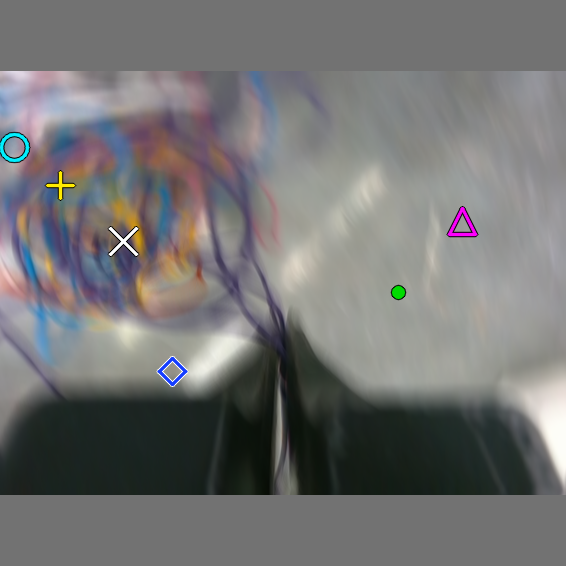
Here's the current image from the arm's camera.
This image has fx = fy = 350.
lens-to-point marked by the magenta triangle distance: 0.196 m
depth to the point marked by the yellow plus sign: 0.127 m
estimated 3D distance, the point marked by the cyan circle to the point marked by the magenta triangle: 0.209 m
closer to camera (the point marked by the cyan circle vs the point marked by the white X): the point marked by the cyan circle
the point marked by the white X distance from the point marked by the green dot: 0.164 m
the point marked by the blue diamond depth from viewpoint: 0.222 m
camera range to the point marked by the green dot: 0.226 m
